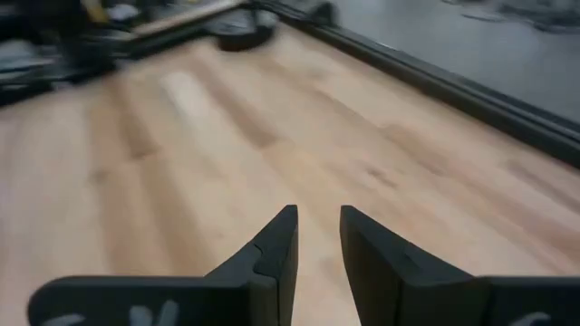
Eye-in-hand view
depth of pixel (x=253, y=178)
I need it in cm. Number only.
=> 31.2
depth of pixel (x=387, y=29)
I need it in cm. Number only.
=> 242.6
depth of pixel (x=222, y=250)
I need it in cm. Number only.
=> 25.7
